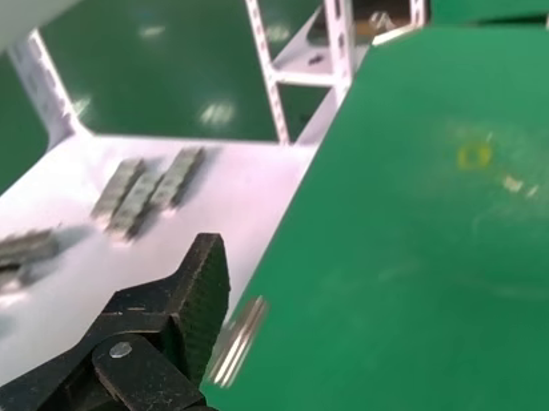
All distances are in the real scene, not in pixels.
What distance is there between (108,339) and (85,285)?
57.8 centimetres

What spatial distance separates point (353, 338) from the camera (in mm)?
407

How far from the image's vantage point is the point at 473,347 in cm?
38.0

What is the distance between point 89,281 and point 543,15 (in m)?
1.089

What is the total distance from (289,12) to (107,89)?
869 millimetres

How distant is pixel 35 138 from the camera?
2369mm

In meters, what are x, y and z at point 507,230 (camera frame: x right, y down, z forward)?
(0.191, 0.021, 0.453)

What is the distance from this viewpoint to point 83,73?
2710 mm

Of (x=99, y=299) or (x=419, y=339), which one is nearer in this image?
(x=419, y=339)

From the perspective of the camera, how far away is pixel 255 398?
38.9 centimetres

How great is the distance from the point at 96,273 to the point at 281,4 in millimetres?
2336

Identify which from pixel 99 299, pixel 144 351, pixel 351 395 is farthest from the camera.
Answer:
pixel 99 299

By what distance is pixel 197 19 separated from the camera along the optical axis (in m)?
2.966

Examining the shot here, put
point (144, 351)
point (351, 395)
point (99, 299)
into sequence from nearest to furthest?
point (144, 351) < point (351, 395) < point (99, 299)

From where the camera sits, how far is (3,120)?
2512 mm

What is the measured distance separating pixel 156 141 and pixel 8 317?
0.319m

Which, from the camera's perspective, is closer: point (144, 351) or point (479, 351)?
point (144, 351)

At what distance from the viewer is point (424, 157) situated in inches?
21.46

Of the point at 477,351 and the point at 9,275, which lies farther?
the point at 9,275

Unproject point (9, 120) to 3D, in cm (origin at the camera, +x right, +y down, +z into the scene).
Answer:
(-103.4, -33.9, 250.3)

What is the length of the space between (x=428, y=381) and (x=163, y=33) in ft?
9.025

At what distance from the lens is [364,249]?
470 mm

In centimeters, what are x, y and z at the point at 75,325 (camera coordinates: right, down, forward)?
(-19.6, 12.1, 62.1)
